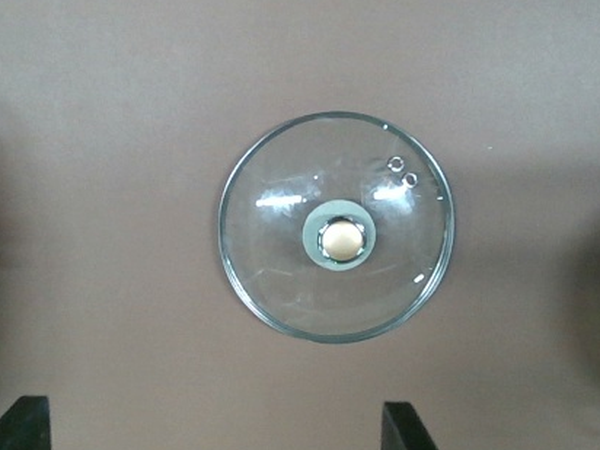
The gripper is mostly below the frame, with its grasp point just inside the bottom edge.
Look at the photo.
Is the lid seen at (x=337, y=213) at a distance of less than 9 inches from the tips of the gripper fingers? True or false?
False.

